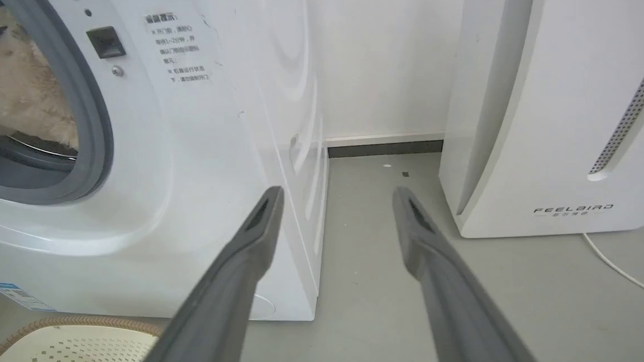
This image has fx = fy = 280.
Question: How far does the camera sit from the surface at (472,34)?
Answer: Around 16.7 in.

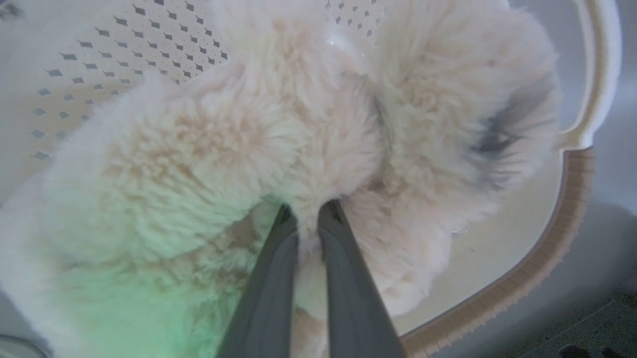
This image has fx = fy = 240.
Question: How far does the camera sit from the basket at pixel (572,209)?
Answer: Around 4.9 in.

